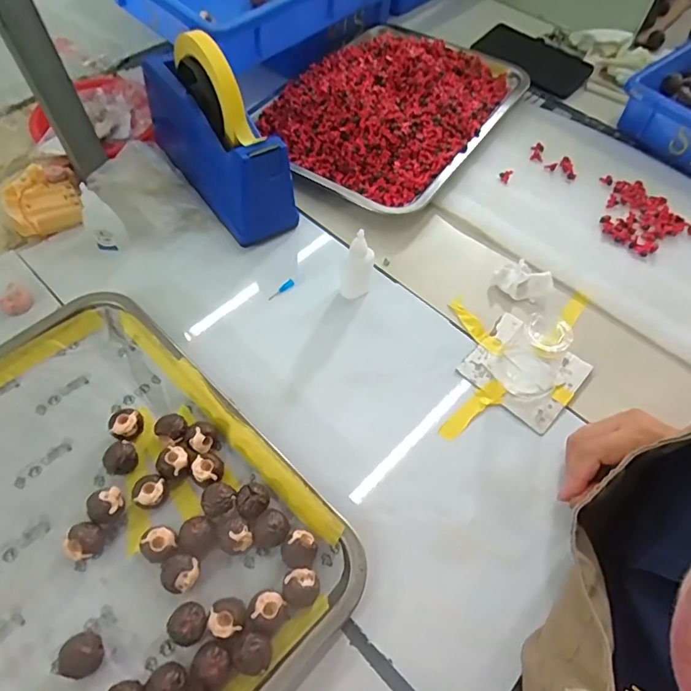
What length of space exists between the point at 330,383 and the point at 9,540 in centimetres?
26.7

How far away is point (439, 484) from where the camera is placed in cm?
38.7

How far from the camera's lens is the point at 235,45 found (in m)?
0.55

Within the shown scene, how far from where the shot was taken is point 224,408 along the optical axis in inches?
15.35

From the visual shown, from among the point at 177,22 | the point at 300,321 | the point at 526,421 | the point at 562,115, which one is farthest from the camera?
the point at 562,115

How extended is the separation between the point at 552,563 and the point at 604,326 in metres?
0.23

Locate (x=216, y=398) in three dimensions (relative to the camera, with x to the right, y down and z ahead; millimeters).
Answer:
(-106, 43, 394)

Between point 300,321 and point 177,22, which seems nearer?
point 300,321

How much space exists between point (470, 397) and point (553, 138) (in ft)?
1.28

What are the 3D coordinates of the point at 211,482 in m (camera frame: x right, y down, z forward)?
(-0.100, 0.102, 0.358)

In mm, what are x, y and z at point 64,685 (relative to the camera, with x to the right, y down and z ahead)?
(-178, 216, 306)

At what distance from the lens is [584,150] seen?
60.5 cm

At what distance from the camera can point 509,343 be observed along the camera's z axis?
448 mm

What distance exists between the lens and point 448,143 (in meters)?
0.56

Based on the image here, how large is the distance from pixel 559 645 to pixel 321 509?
168 mm

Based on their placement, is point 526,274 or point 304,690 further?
point 526,274

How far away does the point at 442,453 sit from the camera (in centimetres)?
39.8

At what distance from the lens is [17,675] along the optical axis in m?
0.31

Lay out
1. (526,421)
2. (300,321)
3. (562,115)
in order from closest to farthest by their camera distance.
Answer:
(526,421)
(300,321)
(562,115)

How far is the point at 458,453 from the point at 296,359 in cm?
16.5

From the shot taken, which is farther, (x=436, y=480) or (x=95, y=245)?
(x=95, y=245)

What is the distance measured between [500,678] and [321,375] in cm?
25.8

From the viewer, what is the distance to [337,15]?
2.048 feet
